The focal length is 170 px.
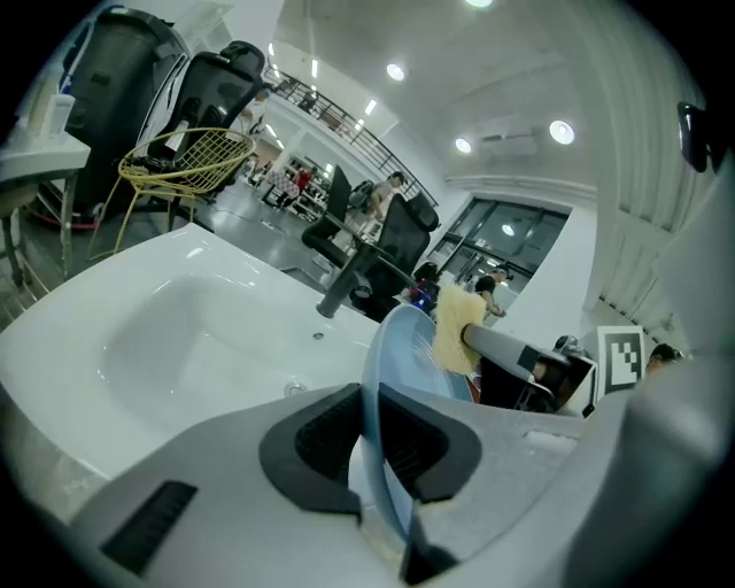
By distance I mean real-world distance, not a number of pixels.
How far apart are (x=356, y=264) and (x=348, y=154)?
231.71 inches

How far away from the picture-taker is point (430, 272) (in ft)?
15.946

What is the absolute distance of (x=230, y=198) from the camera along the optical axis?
2054 mm

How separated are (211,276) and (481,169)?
6777 mm

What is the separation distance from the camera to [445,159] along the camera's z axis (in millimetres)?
4827

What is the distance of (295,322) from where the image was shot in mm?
326

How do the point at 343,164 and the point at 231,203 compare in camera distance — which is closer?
the point at 231,203

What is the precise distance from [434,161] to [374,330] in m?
7.070

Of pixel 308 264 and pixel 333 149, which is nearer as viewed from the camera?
pixel 308 264

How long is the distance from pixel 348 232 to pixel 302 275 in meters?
0.778

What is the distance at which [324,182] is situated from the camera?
4698 millimetres

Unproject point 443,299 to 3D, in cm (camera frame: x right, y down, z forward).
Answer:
(8.1, 0.2, 17.4)

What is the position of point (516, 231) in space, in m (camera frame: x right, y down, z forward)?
(3.918, -1.720, 3.559)

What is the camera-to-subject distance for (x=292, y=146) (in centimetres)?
378.6

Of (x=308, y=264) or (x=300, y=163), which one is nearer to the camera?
(x=308, y=264)

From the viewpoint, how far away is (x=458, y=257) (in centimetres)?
464.8

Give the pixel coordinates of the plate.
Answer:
(391,378)

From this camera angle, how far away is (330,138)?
399.7cm
